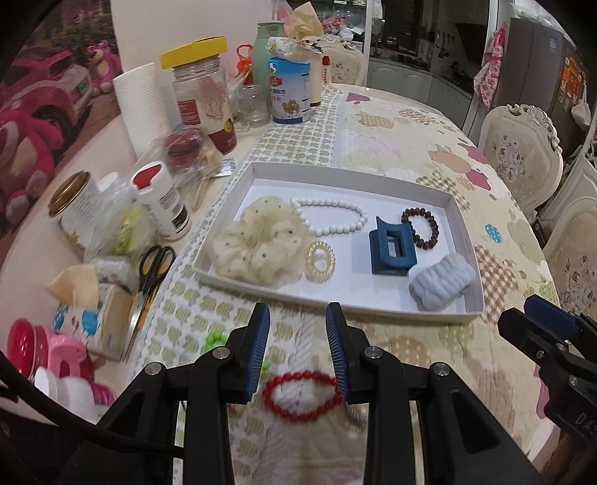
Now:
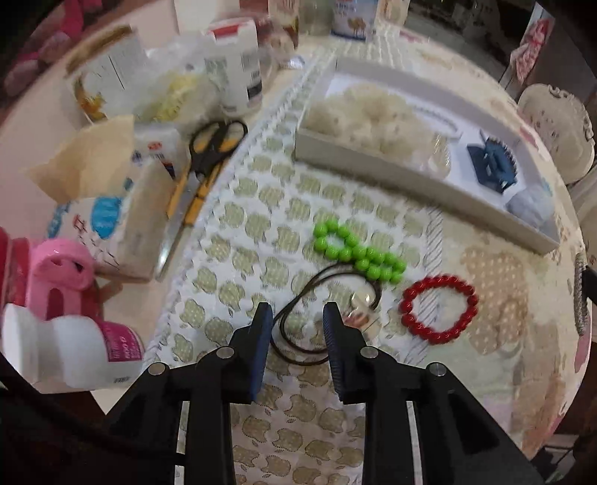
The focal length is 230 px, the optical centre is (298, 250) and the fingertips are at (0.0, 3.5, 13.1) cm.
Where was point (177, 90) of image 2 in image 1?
[125, 226]
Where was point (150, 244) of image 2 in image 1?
[118, 340]
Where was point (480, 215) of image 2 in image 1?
[358, 312]
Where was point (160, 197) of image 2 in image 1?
[122, 309]
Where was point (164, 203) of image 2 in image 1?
[125, 313]
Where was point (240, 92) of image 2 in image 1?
[167, 224]
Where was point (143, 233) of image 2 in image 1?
[113, 334]
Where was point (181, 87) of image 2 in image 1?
[128, 223]
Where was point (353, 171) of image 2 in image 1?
[240, 291]
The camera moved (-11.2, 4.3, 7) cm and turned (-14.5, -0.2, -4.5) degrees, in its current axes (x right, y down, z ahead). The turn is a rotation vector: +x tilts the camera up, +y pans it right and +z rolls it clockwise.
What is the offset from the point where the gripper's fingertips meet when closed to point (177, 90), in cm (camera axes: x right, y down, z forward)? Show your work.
In image 1: (125, 226)
Lens distortion: too large to triangulate
Depth by eye ~ 16.2 cm
Right of the camera ~ -11.9 cm
Down from the camera ~ -15.8 cm
From the fingertips = (right, down, depth) - fingertips = (-11.9, -15.8, 16.2) - (0.0, 3.5, 13.1) = (-11.9, -19.3, 3.1) cm
If I closed now, would that point be between the fingertips? no
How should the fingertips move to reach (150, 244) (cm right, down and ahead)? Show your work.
In image 1: (118, 340)
Lens distortion: too large to triangulate
Depth by eye ~ 14.8 cm
Right of the camera ~ -11.2 cm
Down from the camera ~ -0.4 cm
From the fingertips = (right, down, depth) - fingertips = (-11.2, -0.4, 14.8) - (0.0, 3.5, 13.1) = (-11.2, -3.9, 1.7) cm
If I closed now, would that point be between the fingertips? no
